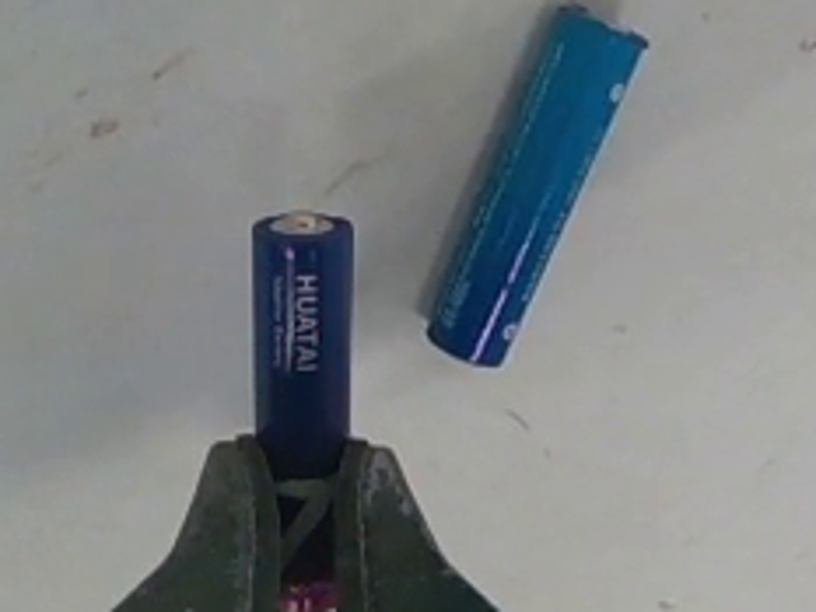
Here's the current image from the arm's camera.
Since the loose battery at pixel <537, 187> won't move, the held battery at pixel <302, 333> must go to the right in the image to meet it.
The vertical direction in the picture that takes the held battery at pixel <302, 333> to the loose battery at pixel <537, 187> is up.
